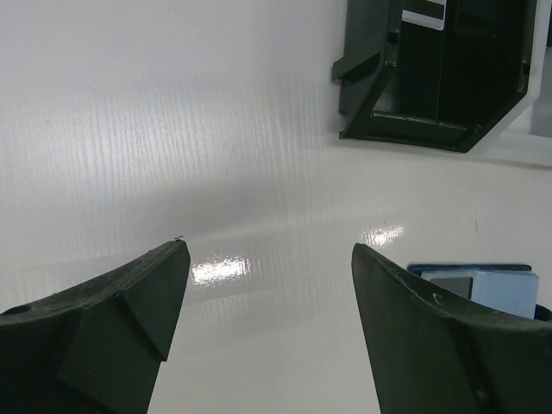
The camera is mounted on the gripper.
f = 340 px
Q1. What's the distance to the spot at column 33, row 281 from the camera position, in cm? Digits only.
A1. 23.0

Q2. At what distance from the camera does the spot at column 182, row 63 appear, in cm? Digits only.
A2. 24.4

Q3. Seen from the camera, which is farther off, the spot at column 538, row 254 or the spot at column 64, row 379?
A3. spot at column 538, row 254

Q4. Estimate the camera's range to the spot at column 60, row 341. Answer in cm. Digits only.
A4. 6.4

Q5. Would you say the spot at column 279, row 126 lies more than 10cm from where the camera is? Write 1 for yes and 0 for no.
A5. 1

